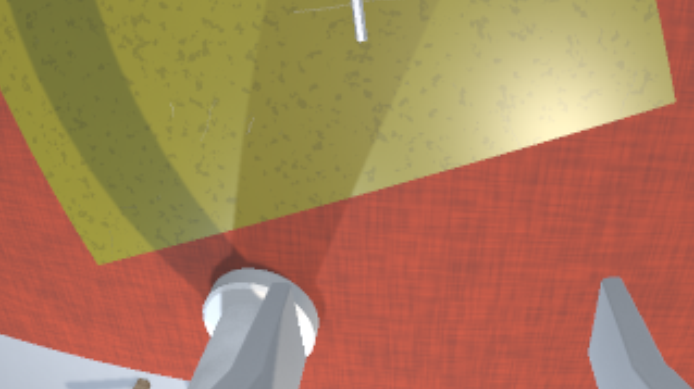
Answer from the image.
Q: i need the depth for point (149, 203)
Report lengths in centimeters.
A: approximately 41.9cm
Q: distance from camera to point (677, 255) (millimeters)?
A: approximately 369mm
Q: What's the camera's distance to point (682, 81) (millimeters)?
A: approximately 307mm
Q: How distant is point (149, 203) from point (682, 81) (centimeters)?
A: approximately 37.8cm
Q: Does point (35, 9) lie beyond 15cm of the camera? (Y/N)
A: Y
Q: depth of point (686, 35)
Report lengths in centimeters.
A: approximately 29.2cm
